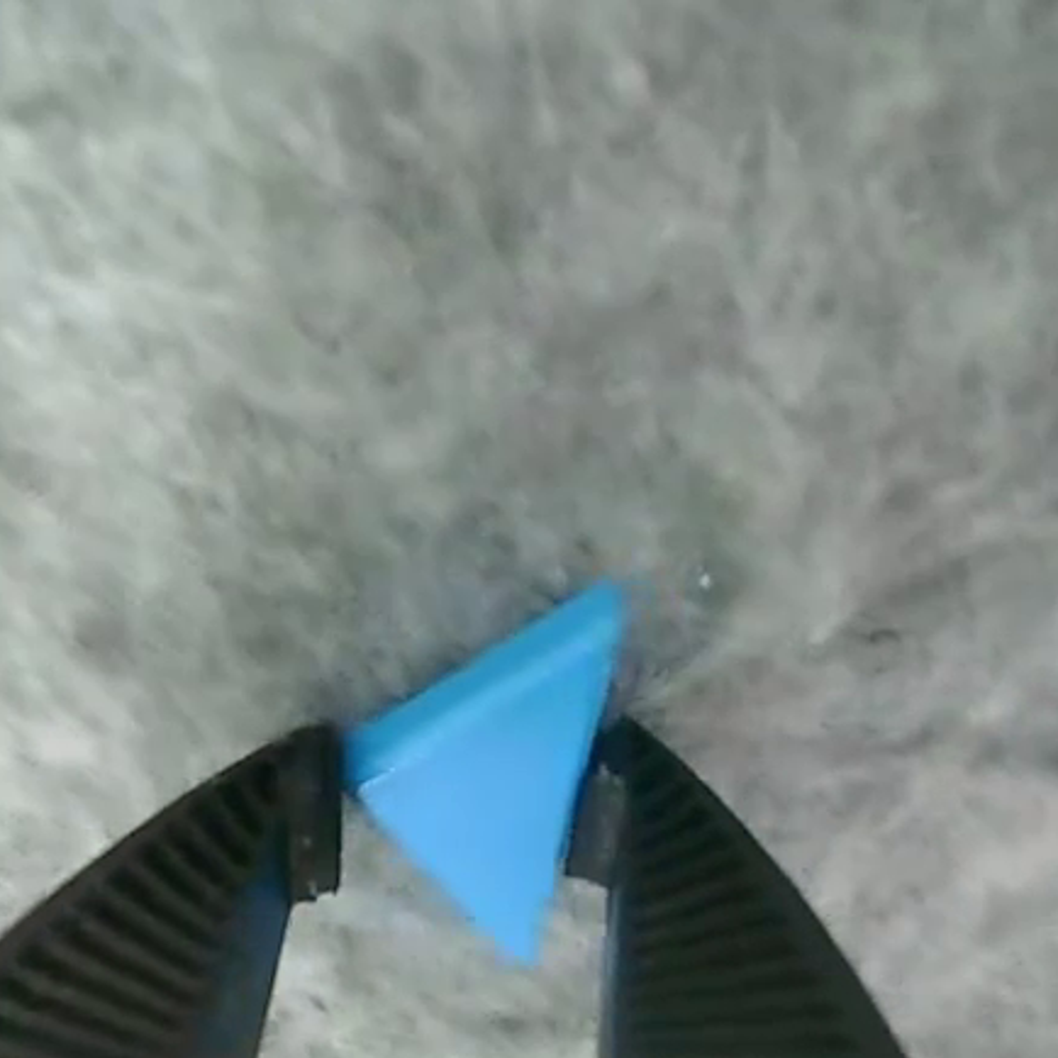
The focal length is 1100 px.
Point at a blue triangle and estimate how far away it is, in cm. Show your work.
Position in the image: (496, 734)
Opposite edges: (372, 721), (582, 777)
Size in the image = sqrt((582 - 372)^2 + (777 - 721)^2) = 217 px
Physical size: about 2.2 cm
Depth = focal length * physical size / size in the image = 1100 * 2.2 / 217 = 11.2 cm
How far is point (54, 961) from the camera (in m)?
0.087
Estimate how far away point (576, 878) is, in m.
0.114
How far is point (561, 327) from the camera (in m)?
0.097
